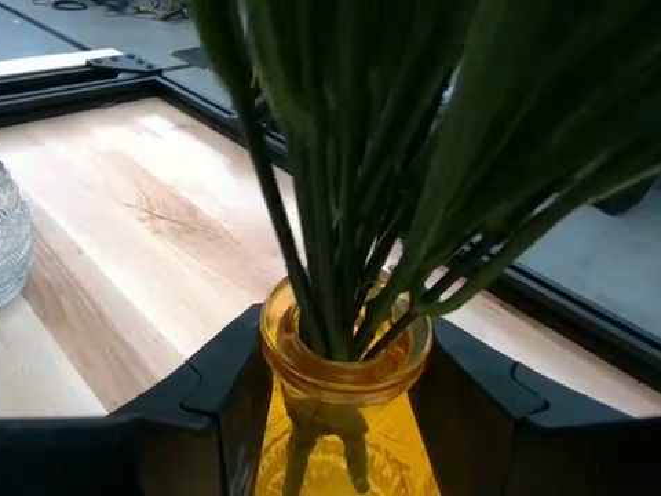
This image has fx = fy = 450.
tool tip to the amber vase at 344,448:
2.9 cm
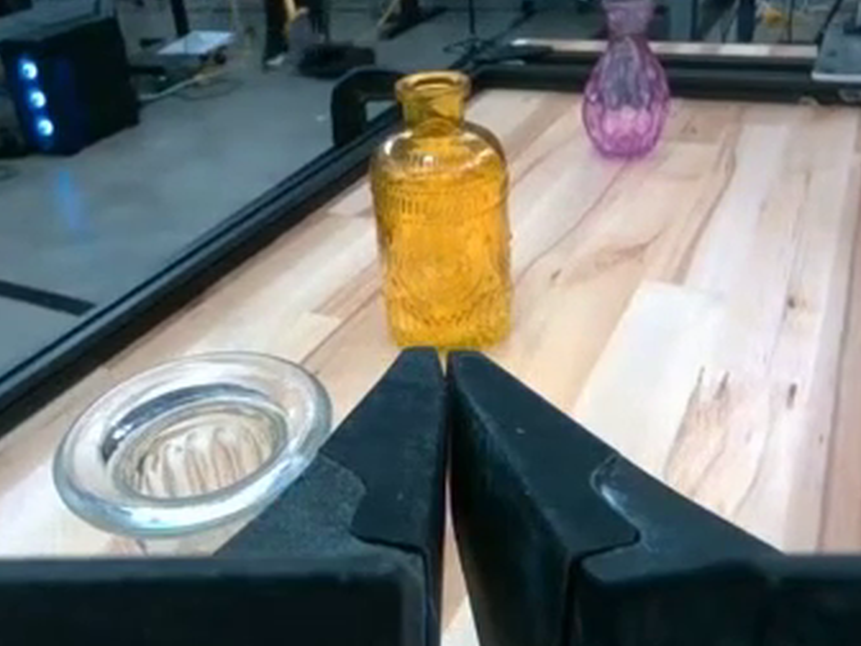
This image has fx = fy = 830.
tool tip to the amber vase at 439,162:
26.4 cm
